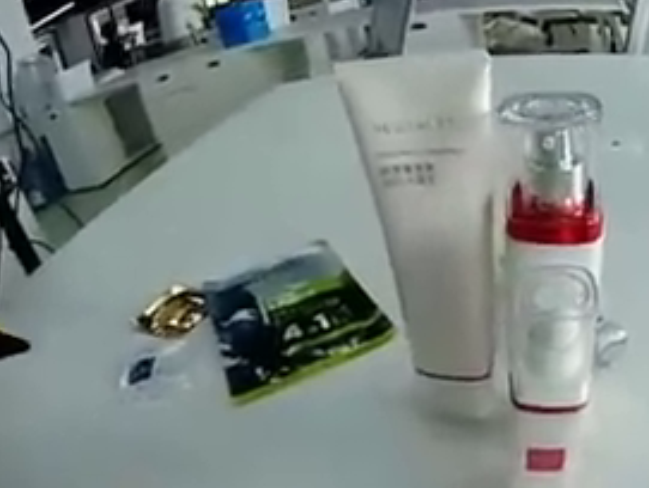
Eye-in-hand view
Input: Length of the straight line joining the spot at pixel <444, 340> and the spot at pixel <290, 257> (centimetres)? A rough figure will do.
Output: 24
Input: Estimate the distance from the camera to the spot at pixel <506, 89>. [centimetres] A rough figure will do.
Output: 78
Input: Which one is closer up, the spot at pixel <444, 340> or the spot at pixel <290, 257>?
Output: spot at pixel <444, 340>
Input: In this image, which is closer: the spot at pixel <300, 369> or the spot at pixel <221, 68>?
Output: spot at pixel <300, 369>
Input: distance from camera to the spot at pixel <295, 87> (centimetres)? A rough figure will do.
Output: 116
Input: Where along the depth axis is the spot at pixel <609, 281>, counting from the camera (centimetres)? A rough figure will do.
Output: 32
